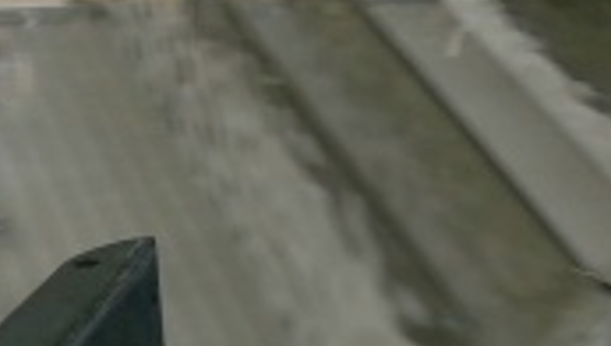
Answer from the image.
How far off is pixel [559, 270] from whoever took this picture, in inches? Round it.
8 in
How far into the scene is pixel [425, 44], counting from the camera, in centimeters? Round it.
41 cm
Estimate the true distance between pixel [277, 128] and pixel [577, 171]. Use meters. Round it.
0.19 m
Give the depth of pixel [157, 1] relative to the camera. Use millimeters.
302 mm
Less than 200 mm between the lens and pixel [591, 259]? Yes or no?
no
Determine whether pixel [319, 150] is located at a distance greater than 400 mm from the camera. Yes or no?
no
